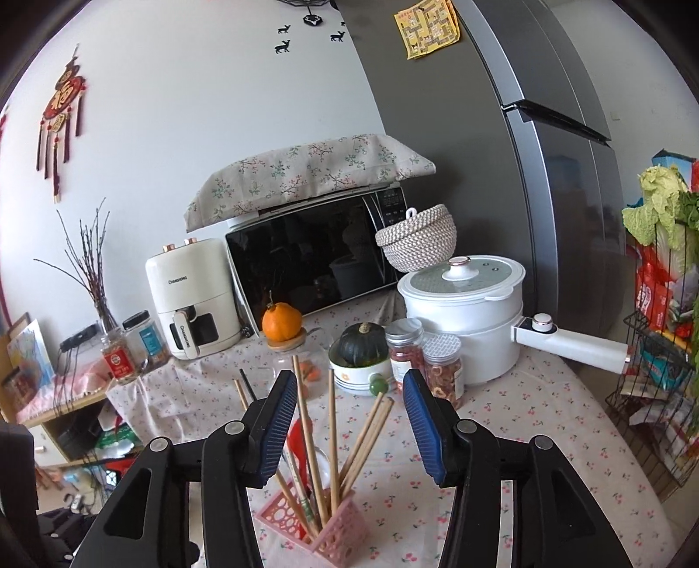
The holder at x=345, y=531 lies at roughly 20.2 cm from the camera.
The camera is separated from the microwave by 61.0 cm.
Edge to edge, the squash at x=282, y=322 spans 7.5 cm.
